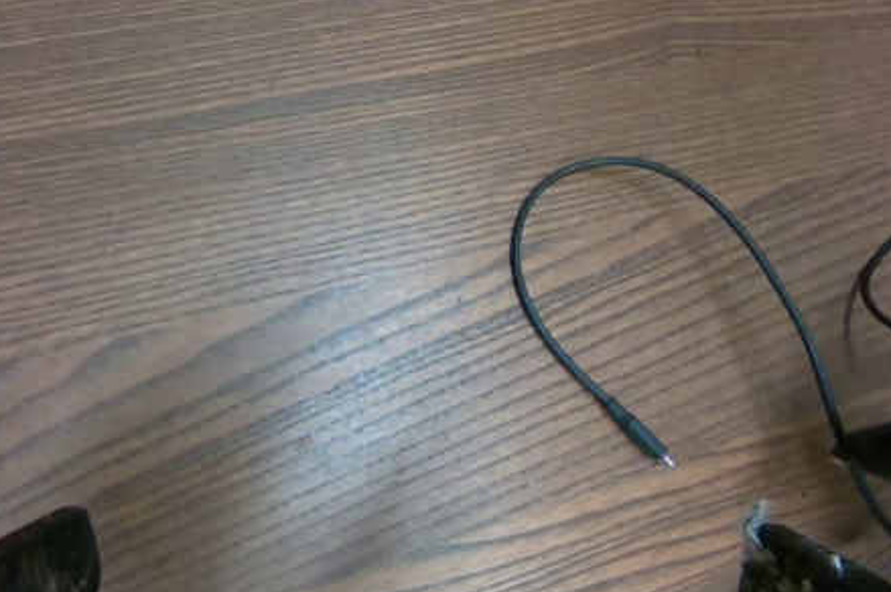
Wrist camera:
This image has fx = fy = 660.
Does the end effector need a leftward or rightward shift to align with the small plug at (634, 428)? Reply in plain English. Should be right.
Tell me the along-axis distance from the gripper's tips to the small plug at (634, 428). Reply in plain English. Around 7.3 inches forward.
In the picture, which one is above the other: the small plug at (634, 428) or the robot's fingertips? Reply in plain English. In the picture, the small plug at (634, 428) is above the robot's fingertips.
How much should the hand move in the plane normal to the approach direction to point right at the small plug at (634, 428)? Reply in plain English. Go 3.8 inches right and 4.4 inches down.
